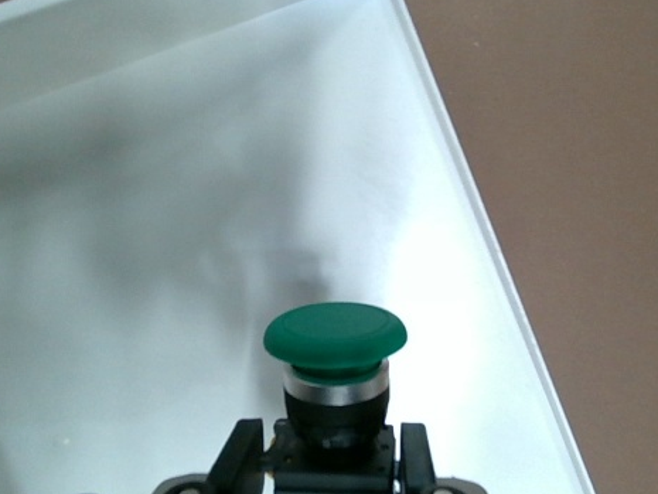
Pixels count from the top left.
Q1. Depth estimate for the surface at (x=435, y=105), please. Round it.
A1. 9 in

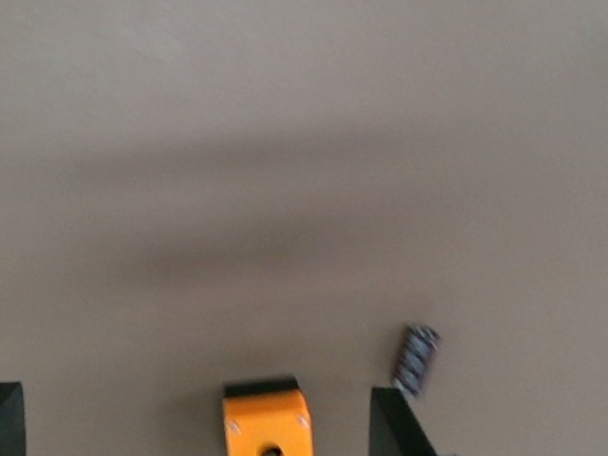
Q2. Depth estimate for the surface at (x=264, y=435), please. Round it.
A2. 21 in

